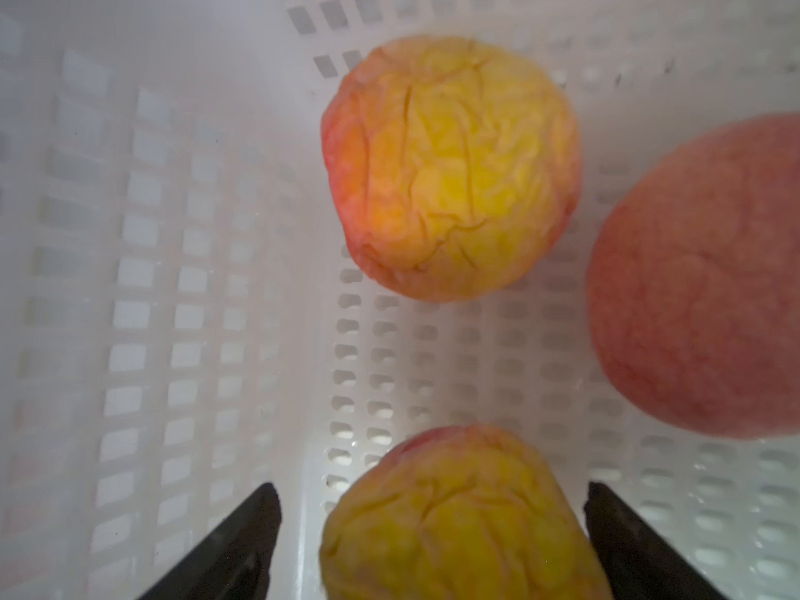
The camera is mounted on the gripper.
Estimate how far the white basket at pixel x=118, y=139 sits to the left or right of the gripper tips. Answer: Roughly 3.0 in to the left.
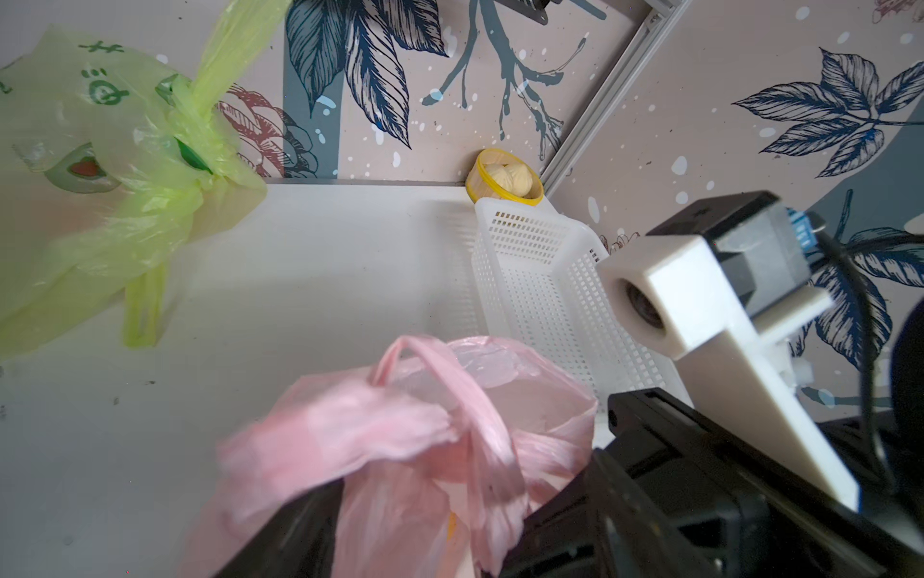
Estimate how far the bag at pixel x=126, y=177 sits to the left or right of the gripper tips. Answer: Roughly 9.4 in to the left.
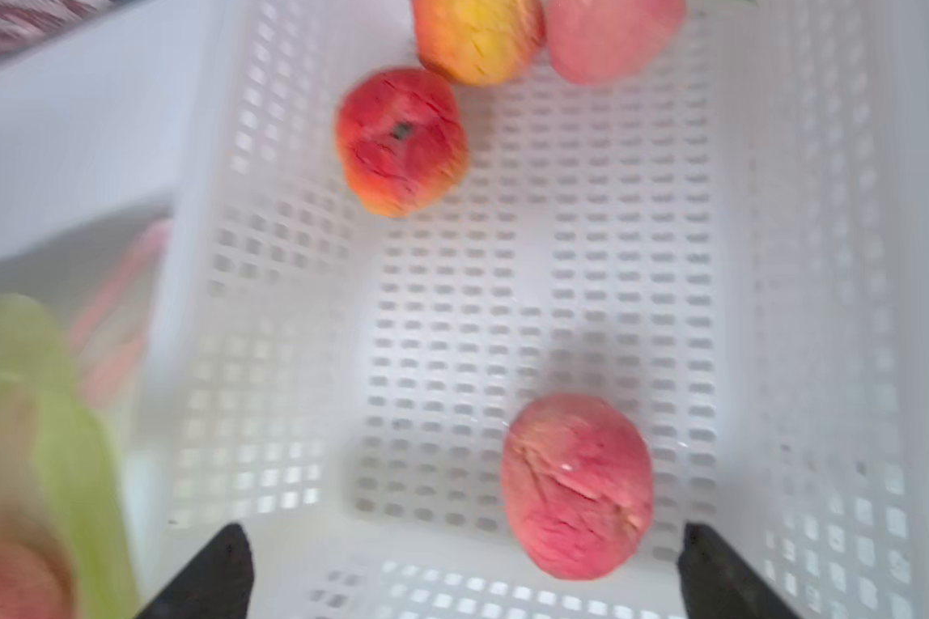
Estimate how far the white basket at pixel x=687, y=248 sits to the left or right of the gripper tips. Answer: Roughly 4.2 in to the right.
